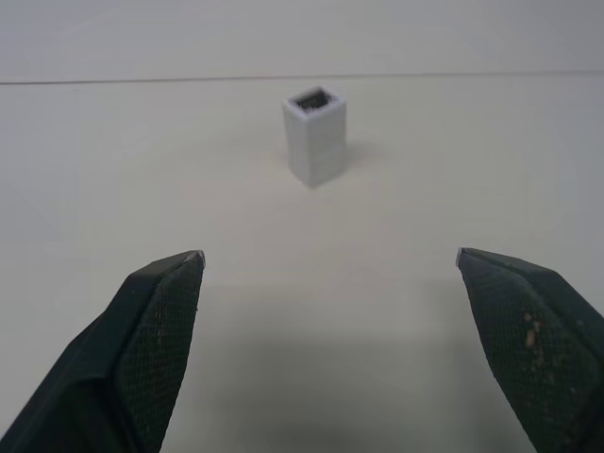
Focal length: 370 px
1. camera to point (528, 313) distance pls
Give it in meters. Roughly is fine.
~0.07 meters
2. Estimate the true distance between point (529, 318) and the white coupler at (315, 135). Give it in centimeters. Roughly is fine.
~10 centimeters
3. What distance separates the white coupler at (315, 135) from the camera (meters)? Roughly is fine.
~0.15 meters
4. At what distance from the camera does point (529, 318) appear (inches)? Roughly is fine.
~3 inches
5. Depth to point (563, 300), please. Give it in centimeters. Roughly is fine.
~7 centimeters
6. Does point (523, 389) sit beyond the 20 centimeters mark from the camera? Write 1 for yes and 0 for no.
0
